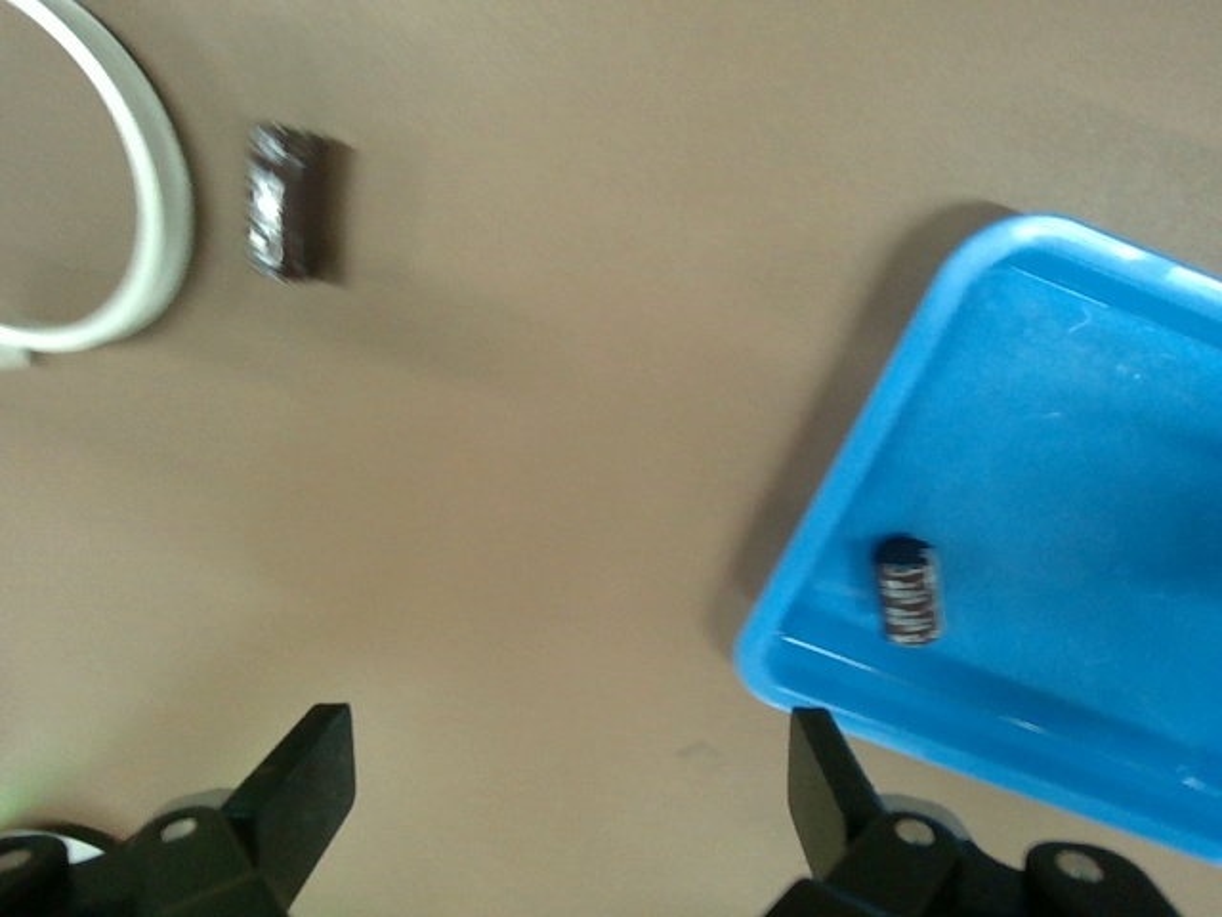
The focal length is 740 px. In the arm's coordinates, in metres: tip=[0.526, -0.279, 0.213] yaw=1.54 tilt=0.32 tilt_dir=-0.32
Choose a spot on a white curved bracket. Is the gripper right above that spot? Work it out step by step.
White curved bracket: at (155, 272)
Spot straight below the gripper: (636, 421)
Gap right in the image ≈ -0.218 m
Gap up in the image ≈ 0.076 m
Image right, in the arm's axes = (cos(yaw), sin(yaw)) = (cos(1.54), sin(1.54)) = (0.031, 1.000)
Image up, in the arm's axes = (-sin(yaw), cos(yaw)) = (-1.000, 0.031)
Move = gap right × image right + gap up × image up = -0.218 × (0.031, 1.000) + 0.076 × (-1.000, 0.031) = (-0.083, -0.216) m
Goal = tip + move = (0.526, -0.279) + (-0.083, -0.216) = (0.443, -0.495) m
Distance to move = √((-0.083)² + (-0.216)²) = 0.231 m
Lined up (within 0.02 m)? 0.231 ≥ 0.02, so no
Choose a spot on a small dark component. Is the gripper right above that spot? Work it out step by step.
Small dark component: at (905, 572)
Spot straight below the gripper: (636, 421)
Gap right in the image ≈ 0.129 m
Gap up in the image ≈ -0.063 m
Image right, in the arm's axes = (cos(yaw), sin(yaw)) = (cos(1.54), sin(1.54)) = (0.031, 1.000)
Image up, in the arm's axes = (-sin(yaw), cos(yaw)) = (-1.000, 0.031)
Move = gap right × image right + gap up × image up = 0.129 × (0.031, 1.000) + (-0.063) × (-1.000, 0.031) = (0.067, 0.127) m
Goal = tip + move = (0.526, -0.279) + (0.067, 0.127) = (0.593, -0.152) m
Distance to move = √(0.067² + 0.127²) = 0.144 m
Lined up (within 0.02 m)? 0.144 ≥ 0.02, so no
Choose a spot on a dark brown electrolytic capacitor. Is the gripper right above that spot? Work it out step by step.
Dark brown electrolytic capacitor: at (287, 167)
Spot straight below the gripper: (636, 421)
Gap right in the image ≈ -0.143 m
Gap up in the image ≈ 0.120 m
Image right, in the arm's axes = (cos(yaw), sin(yaw)) = (cos(1.54), sin(1.54)) = (0.031, 1.000)
Image up, in the arm's axes = (-sin(yaw), cos(yaw)) = (-1.000, 0.031)
Move = gap right × image right + gap up × image up = -0.143 × (0.031, 1.000) + 0.120 × (-1.000, 0.031) = (-0.124, -0.139) m
Goal = tip + move = (0.526, -0.279) + (-0.124, -0.139) = (0.402, -0.418) m
Distance to move = √((-0.124)² + (-0.139)²) = 0.186 m
Lined up (within 0.02 m)? 0.186 ≥ 0.02, so no
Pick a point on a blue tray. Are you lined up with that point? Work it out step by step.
Blue tray: at (1037, 434)
Spot straight below the gripper: (636, 421)
Gap right in the image ≈ 0.187 m
Gap up in the image ≈ -0.001 m
Image right, in the arm's axes = (cos(yaw), sin(yaw)) = (cos(1.54), sin(1.54)) = (0.031, 1.000)
Image up, in the arm's axes = (-sin(yaw), cos(yaw)) = (-1.000, 0.031)
Move = gap right × image right + gap up × image up = 0.187 × (0.031, 1.000) + (-0.001) × (-1.000, 0.031) = (0.007, 0.187) m
Goal = tip + move = (0.526, -0.279) + (0.007, 0.187) = (0.533, -0.092) m
Distance to move = √(0.007² + 0.187²) = 0.187 m
Lined up (within 0.02 m)? 0.187 ≥ 0.02, so no
